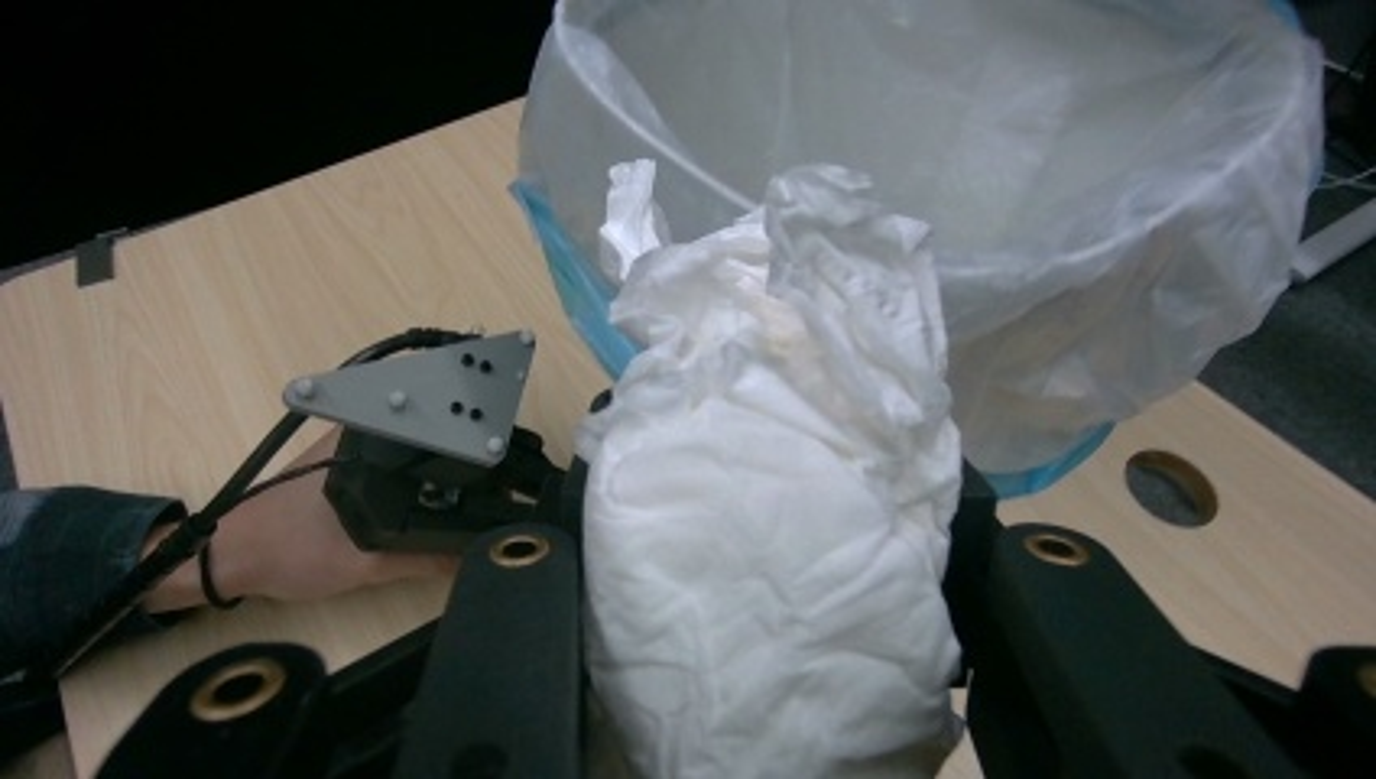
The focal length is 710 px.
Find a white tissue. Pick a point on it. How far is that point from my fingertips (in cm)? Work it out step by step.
Where the fingertips would meet: pixel (742, 430), depth ≈ 11.2 cm
White tissue: pixel (770, 446), depth ≈ 7.6 cm
Ahead = object depth - fingertip depth = 7.6 - 11.2 = -3.6 cm
Right of the fingertips ≈ 0.0 cm
Down from the fingertips ≈ 0.0 cm
Distance = √(ahead² + right² + down²) = √((-3.6)² + 0.0² + 0.0²) = 3.6 cm
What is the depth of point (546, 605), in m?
0.064
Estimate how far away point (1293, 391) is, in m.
1.260
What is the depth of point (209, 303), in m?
0.466
